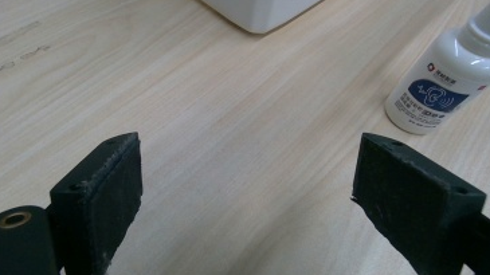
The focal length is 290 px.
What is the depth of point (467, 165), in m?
0.159
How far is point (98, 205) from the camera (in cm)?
6.8
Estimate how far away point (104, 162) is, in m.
0.076
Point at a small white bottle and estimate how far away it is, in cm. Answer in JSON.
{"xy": [461, 65], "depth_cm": 12.3}
